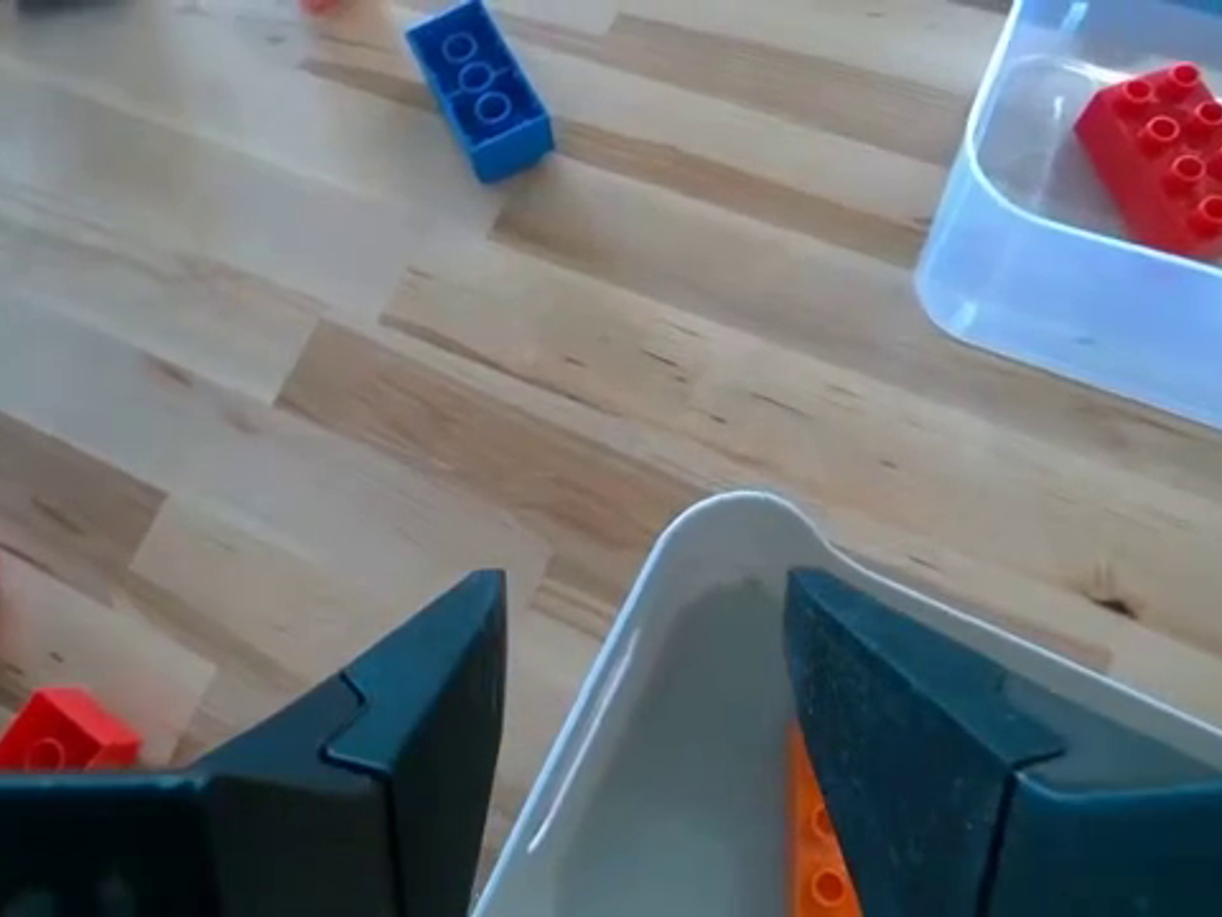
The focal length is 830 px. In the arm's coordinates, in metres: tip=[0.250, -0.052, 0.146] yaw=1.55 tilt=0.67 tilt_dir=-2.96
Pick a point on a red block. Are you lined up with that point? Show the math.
Red block: at (1197, 192)
Where the gripper would land, going straight down: (690, 664)
Offset right in the image ~ 0.168 m
Offset up in the image ~ 0.146 m
Image right, in the arm's axes = (cos(yaw), sin(yaw)) = (cos(1.55), sin(1.55)) = (0.021, 1.000)
Image up, in the arm's axes = (-sin(yaw), cos(yaw)) = (-1.000, 0.021)
Move = offset right * image right + offset up * image up = 0.168 * (0.021, 1.000) + 0.146 * (-1.000, 0.021) = (-0.142, 0.171) m
New position = tip + move = (0.250, -0.052) + (-0.142, 0.171) = (0.108, 0.119) m
Length of the move = sqrt((-0.142)**2 + 0.171**2) = 0.222 m
Lined up (within 0.02 m)? 0.222 >= 0.02, so no
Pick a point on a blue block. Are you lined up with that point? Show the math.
Blue block: at (484, 92)
Where the gripper would land, going straight down: (690, 664)
Offset right in the image ~ -0.068 m
Offset up in the image ~ 0.207 m
Image right, in the arm's axes = (cos(yaw), sin(yaw)) = (cos(1.55), sin(1.55)) = (0.021, 1.000)
Image up, in the arm's axes = (-sin(yaw), cos(yaw)) = (-1.000, 0.021)
Move = offset right * image right + offset up * image up = -0.068 * (0.021, 1.000) + 0.207 * (-1.000, 0.021) = (-0.208, -0.064) m
New position = tip + move = (0.250, -0.052) + (-0.208, -0.064) = (0.042, -0.116) m
Length of the move = sqrt((-0.208)**2 + (-0.064)**2) = 0.218 m
Lined up (within 0.02 m)? 0.218 >= 0.02, so no
